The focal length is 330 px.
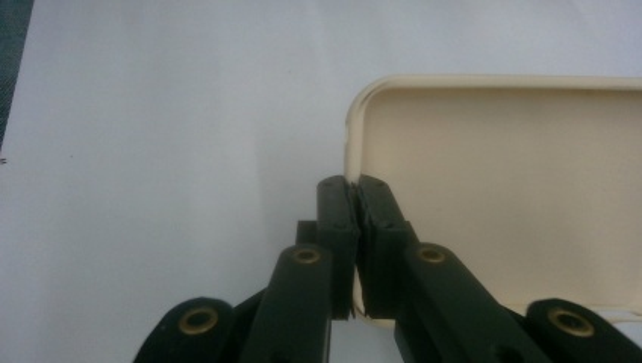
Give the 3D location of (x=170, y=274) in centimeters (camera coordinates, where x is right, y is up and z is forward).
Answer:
(-6.8, -4.2, 14.8)

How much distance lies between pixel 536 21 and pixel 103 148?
12.58 inches

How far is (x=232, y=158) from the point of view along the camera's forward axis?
0.174 metres

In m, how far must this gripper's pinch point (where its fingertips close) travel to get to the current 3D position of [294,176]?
0.069

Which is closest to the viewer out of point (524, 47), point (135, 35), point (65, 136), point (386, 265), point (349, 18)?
point (386, 265)

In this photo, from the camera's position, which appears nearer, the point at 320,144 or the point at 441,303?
the point at 441,303

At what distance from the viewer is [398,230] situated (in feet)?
0.229

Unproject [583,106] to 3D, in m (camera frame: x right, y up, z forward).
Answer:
(0.076, 0.022, 0.095)

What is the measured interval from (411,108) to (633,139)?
0.069 meters

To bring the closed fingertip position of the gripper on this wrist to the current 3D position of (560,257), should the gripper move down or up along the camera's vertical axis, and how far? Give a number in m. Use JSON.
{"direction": "down", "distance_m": 0.017}

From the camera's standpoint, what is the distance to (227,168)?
17.2 centimetres

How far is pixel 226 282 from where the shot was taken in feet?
0.496

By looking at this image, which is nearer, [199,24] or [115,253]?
[115,253]

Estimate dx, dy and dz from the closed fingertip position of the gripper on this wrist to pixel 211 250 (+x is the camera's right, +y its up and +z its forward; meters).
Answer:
(-0.060, -0.026, 0.043)

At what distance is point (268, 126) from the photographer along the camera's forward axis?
7.29 inches

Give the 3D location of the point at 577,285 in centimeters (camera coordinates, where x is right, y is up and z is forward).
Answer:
(8.1, -3.3, 10.3)

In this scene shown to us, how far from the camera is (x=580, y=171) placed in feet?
0.323

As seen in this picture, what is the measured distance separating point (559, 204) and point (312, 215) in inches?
4.14

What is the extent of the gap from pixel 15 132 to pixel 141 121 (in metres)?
0.056

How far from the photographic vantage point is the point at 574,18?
273 mm

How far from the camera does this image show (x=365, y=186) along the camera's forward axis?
0.283 ft

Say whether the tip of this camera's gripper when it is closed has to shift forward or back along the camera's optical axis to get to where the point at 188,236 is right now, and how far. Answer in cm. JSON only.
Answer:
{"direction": "forward", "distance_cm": 4.3}

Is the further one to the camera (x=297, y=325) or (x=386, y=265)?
(x=386, y=265)

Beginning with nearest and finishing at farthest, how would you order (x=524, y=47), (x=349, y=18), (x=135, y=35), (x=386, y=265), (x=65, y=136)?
(x=386, y=265) → (x=65, y=136) → (x=135, y=35) → (x=349, y=18) → (x=524, y=47)

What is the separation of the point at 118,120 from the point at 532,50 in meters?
0.286

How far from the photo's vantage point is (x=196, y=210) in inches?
6.33

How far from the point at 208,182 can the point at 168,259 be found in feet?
0.135
